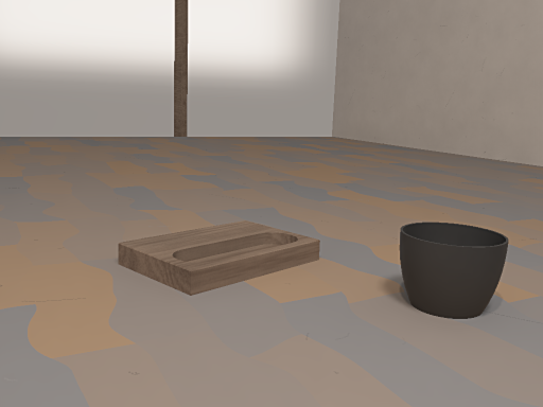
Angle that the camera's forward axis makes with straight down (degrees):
79
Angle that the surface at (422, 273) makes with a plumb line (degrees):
10
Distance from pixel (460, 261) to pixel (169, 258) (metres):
0.138
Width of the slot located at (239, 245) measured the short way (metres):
0.026
